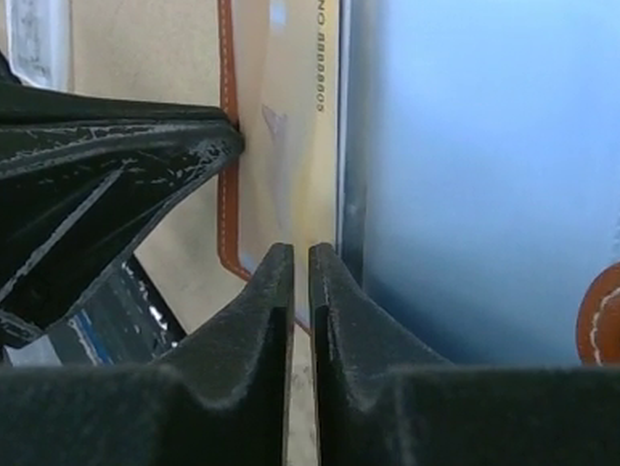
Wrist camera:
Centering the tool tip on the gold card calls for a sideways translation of 0.4 centimetres left.
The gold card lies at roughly 15.4 centimetres from the camera.
